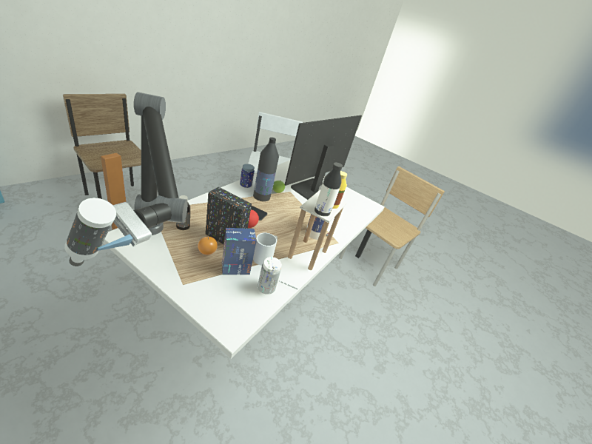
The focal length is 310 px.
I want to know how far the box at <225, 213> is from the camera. 3.7 ft
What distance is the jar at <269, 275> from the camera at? 3.3 ft
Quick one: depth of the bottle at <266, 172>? 4.7 ft
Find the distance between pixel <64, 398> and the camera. 4.8 ft
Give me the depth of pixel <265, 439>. 5.0 ft
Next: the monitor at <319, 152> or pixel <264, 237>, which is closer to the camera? Pixel <264, 237>
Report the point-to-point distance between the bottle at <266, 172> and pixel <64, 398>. 4.8 ft
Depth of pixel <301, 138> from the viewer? 4.5 ft
